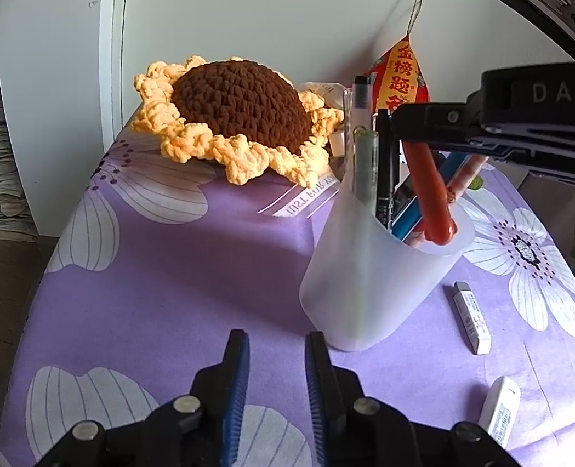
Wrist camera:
Prompt: quick check: the point at (331, 420) or the point at (235, 16) closer to cam?
Response: The point at (331, 420).

Prompt: quick check: the point at (460, 375) or the point at (109, 74) closer to cam?
Response: The point at (460, 375).

Prompt: quick check: the point at (373, 441) or the point at (123, 307) closer to cam?
Response: The point at (373, 441).

